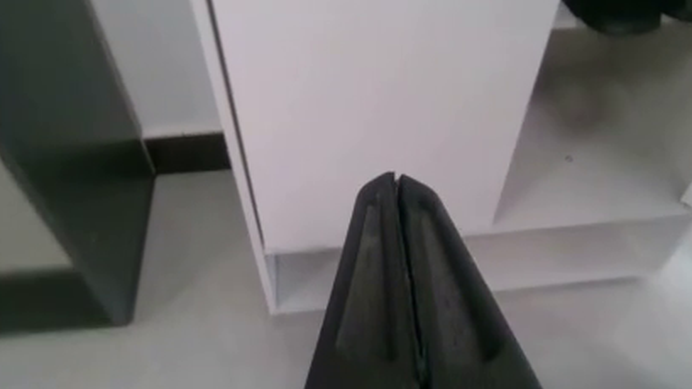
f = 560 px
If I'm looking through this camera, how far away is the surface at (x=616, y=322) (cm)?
Depth: 64.2 cm.
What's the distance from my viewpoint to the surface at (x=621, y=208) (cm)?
Roughly 57.8 cm from the viewpoint.
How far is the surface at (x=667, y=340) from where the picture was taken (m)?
The camera is 0.628 m from the surface at (x=667, y=340).
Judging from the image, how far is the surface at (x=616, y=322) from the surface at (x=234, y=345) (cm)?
Estimated: 44.9 cm.
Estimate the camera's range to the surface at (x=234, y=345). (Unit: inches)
The depth is 24.6 in.
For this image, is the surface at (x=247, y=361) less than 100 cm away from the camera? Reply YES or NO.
YES
